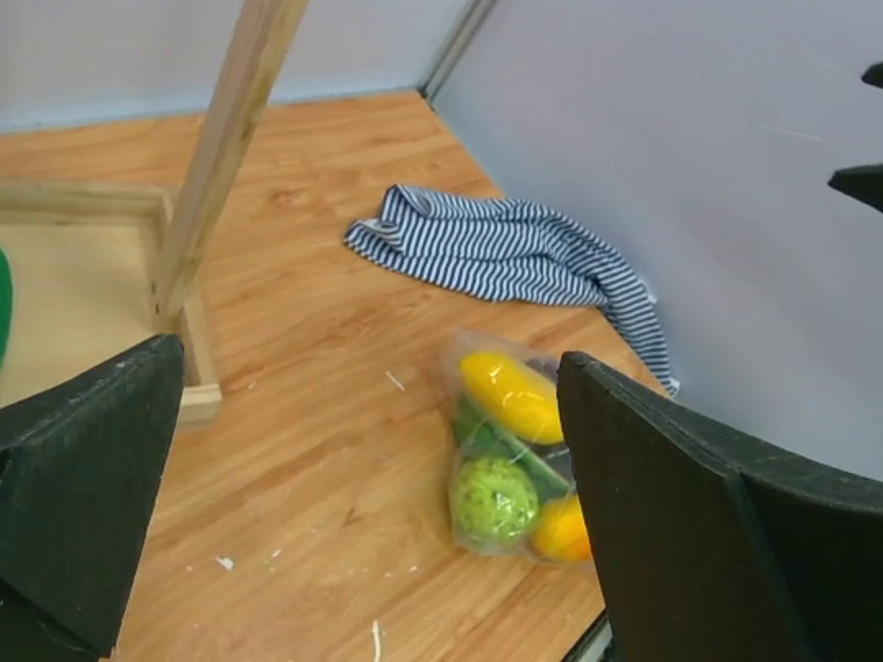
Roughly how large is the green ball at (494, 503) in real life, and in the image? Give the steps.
True size ≈ 7.4 cm
Endpoints: (494, 457), (494, 544)
Apparent size = 544 - 457 = 87 px
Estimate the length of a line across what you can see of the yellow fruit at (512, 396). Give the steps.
True size ≈ 6.0 cm
Endpoints: (499, 421), (529, 368)
Apparent size = √((529 - 499)² + (421 - 368)²) = 61 px
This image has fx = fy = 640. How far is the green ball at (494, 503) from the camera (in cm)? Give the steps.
Depth = focal length · true size / apparent size = 640 · 7.4 / 87 = 54.4 cm
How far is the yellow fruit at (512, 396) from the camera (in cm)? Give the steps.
Depth = focal length · true size / apparent size = 640 · 6.0 / 61 = 63.0 cm
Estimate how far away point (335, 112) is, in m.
0.922
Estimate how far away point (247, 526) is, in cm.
52.4
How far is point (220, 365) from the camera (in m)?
0.602
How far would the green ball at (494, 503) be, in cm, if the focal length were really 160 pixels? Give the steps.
Depth = focal length · true size / apparent size = 160 · 7.4 / 87 = 13.6 cm
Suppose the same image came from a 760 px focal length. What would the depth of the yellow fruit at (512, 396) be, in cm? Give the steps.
Depth = focal length · true size / apparent size = 760 · 6.0 / 61 = 74.8 cm
